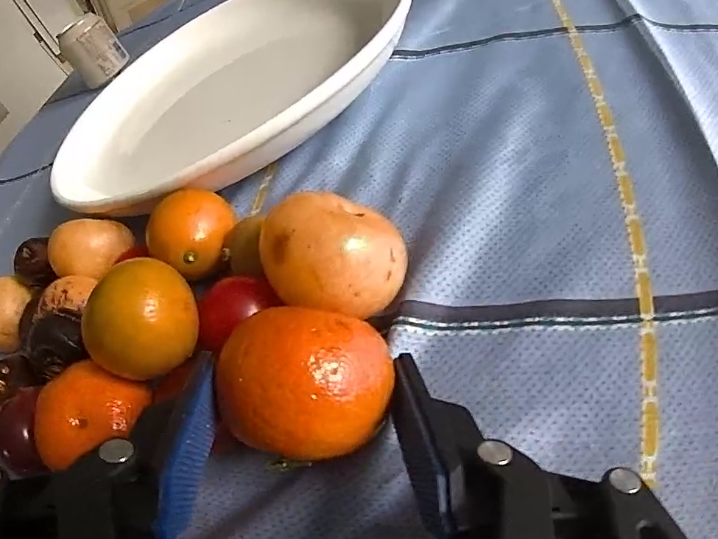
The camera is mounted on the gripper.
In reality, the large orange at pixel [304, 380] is 43 millimeters wide.
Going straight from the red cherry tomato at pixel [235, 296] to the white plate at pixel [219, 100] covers 184 millimeters.
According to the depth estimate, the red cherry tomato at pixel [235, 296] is 141 millimeters from the camera.
